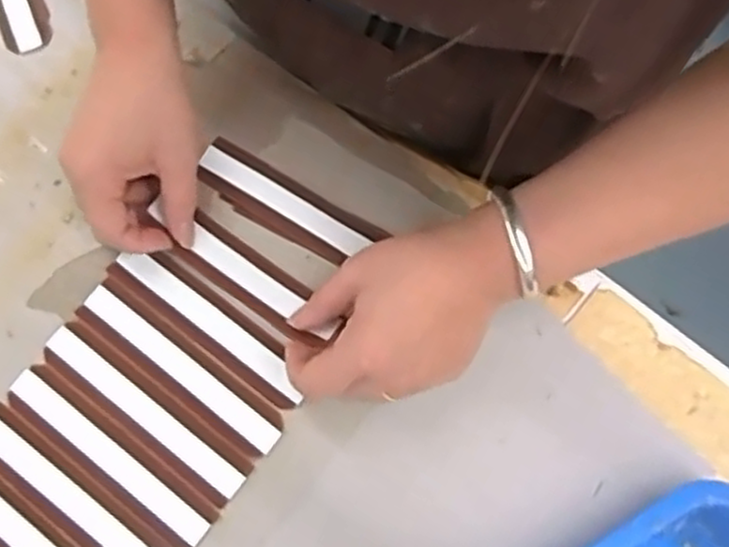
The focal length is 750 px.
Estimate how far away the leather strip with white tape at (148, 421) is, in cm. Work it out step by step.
Edges: (54, 335), (237, 489)
Real size ≈ 13.9 cm
Size in the image = √((237 − 54)² + (489 − 335)²) = 239 px
Distance = focal length × real size / size in the image = 750 × 13.9 / 239 = 43.6 cm
